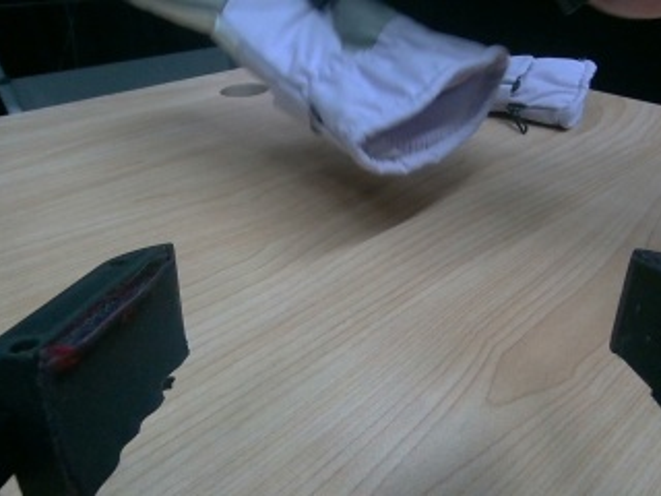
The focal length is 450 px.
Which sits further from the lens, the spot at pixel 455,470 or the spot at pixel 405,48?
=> The spot at pixel 405,48.
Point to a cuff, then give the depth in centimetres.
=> 424,106, 20.6cm
